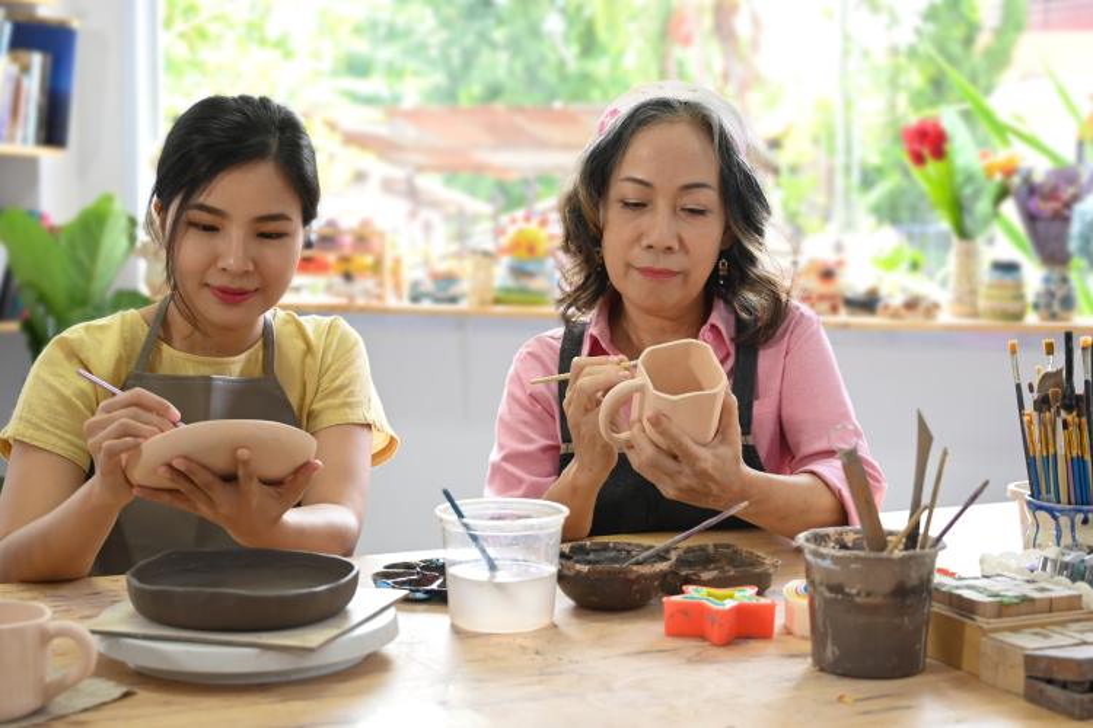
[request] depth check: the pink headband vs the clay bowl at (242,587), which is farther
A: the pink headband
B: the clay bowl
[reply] A
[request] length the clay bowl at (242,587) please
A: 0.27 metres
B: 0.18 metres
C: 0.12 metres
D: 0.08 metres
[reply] B
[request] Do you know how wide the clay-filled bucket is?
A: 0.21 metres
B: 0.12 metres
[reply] B
